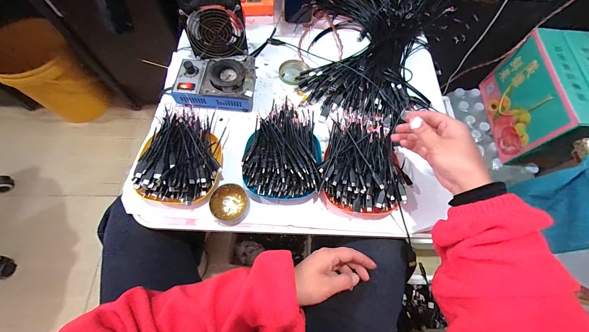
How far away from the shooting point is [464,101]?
0.900 metres

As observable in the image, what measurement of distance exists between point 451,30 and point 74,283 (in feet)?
4.532

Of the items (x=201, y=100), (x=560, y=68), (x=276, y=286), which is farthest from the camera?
(x=560, y=68)

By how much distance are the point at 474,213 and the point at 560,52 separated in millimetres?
741

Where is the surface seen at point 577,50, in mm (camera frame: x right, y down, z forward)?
(769, -313, 689)

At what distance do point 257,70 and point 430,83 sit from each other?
15.51 inches

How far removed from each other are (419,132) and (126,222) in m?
0.491

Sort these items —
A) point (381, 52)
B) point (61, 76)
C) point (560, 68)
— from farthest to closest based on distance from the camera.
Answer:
point (61, 76) > point (560, 68) > point (381, 52)

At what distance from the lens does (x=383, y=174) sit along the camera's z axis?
41.3 centimetres

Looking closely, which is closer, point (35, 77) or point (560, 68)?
point (560, 68)

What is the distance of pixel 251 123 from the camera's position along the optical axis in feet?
1.693

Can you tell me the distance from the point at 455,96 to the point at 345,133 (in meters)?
0.745

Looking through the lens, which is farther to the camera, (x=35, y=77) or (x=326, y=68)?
(x=35, y=77)

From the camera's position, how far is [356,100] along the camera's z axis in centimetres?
50.9

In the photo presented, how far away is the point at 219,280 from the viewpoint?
343mm

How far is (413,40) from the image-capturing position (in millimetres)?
597

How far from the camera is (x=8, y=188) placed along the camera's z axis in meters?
0.925

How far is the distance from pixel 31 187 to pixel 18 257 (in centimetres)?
25.4

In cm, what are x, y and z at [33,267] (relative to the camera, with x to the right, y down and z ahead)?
(-86.3, 33.7, 83.8)

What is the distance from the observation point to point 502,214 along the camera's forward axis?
0.278 meters

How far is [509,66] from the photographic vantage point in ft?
2.606

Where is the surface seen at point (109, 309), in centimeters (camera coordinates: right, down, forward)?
(-22.3, 17.2, 30.5)

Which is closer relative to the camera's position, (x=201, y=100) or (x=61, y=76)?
(x=201, y=100)
